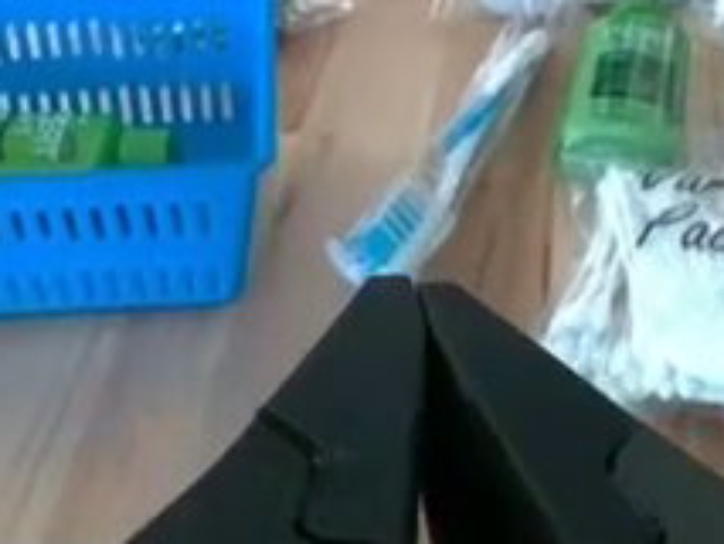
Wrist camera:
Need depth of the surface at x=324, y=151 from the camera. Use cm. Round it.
39
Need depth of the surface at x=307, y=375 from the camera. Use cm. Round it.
8
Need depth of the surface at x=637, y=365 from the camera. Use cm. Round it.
28
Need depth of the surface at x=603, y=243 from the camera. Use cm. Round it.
31
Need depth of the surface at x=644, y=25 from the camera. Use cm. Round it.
39
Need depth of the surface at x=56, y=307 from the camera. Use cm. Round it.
32
